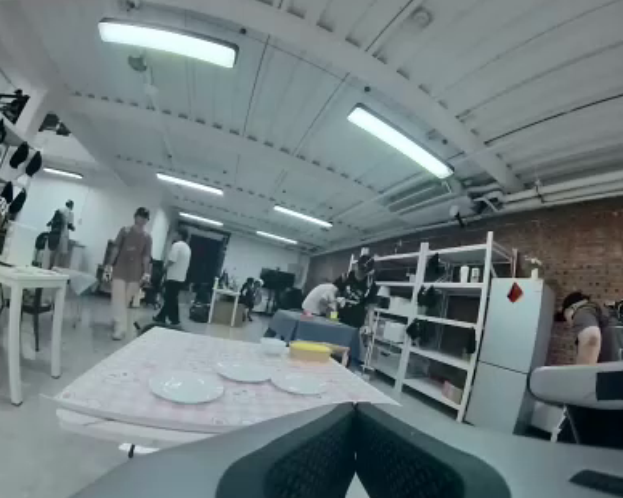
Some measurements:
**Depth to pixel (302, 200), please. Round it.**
5.5 m

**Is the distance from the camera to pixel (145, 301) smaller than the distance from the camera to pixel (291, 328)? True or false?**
false

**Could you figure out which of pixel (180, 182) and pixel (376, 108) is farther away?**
pixel (180, 182)

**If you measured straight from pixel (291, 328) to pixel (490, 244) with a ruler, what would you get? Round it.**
2.3 m

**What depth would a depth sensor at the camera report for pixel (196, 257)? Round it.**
6.7 m

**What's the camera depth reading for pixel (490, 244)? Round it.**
2.2 m

